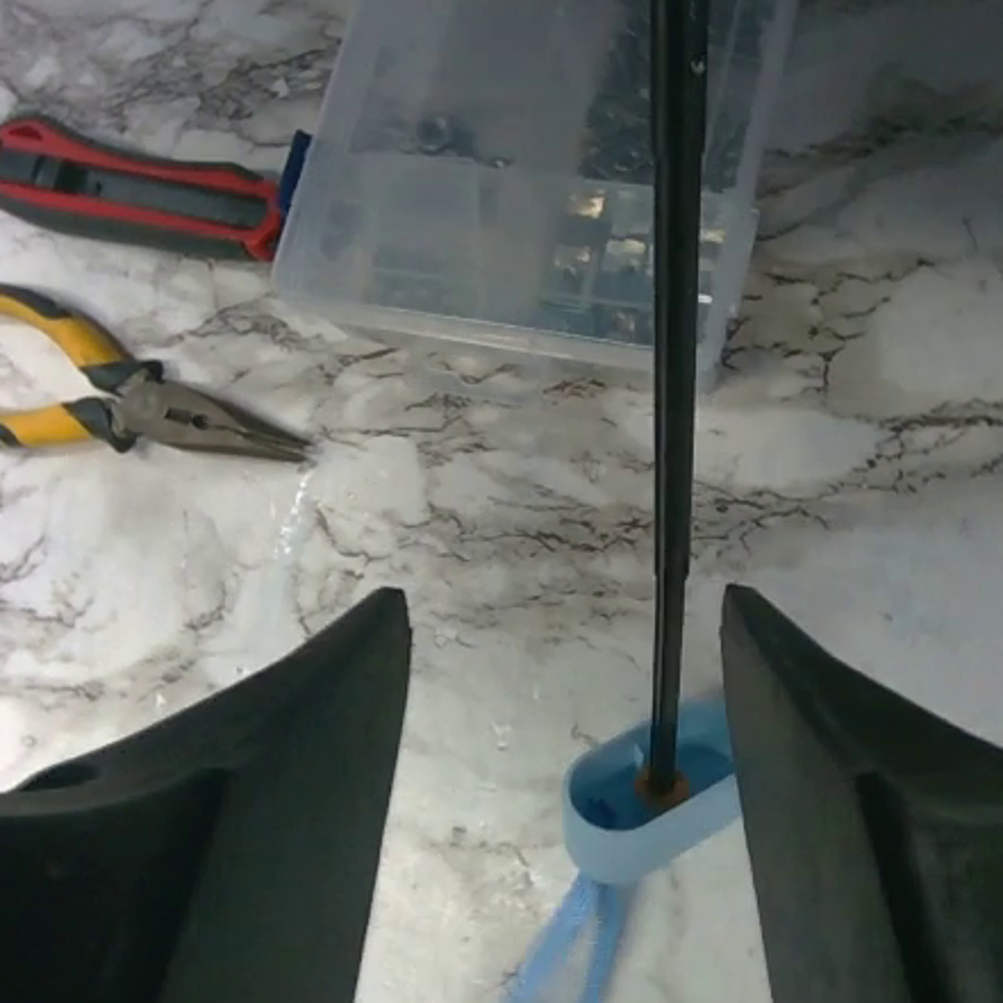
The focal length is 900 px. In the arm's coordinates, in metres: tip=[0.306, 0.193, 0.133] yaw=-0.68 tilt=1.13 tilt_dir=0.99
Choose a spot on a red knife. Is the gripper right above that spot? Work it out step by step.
Red knife: at (69, 183)
Going straight down, the gripper lands at: (673, 658)
Error right in the image ≈ -0.215 m
Error up in the image ≈ 0.176 m
Image right, in the arm's axes = (cos(yaw), sin(yaw)) = (cos(-0.68), sin(-0.68)) = (0.778, -0.629)
Image up, in the arm's axes = (-sin(yaw), cos(yaw)) = (0.629, 0.778)
Move = error right × image right + error up × image up = -0.215 × (0.778, -0.629) + 0.176 × (0.629, 0.778) = (-0.057, 0.272) m
Target = tip + move = (0.306, 0.193) + (-0.057, 0.272) = (0.249, 0.465) m
Distance to move = √((-0.057)² + 0.272²) = 0.278 m
Lined up (within 0.02 m)? 0.278 ≥ 0.02, so no
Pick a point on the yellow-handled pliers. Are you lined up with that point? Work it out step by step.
Yellow-handled pliers: at (176, 415)
Going straight down, the gripper lands at: (673, 658)
Error right in the image ≈ -0.165 m
Error up in the image ≈ 0.084 m
Image right, in the arm's axes = (cos(yaw), sin(yaw)) = (cos(-0.68), sin(-0.68)) = (0.778, -0.629)
Image up, in the arm's axes = (-sin(yaw), cos(yaw)) = (0.629, 0.778)
Move = error right × image right + error up × image up = -0.165 × (0.778, -0.629) + 0.084 × (0.629, 0.778) = (-0.076, 0.169) m
Target = tip + move = (0.306, 0.193) + (-0.076, 0.169) = (0.230, 0.362) m
Distance to move = √((-0.076)² + 0.169²) = 0.185 m
Lined up (within 0.02 m)? 0.185 ≥ 0.02, so no
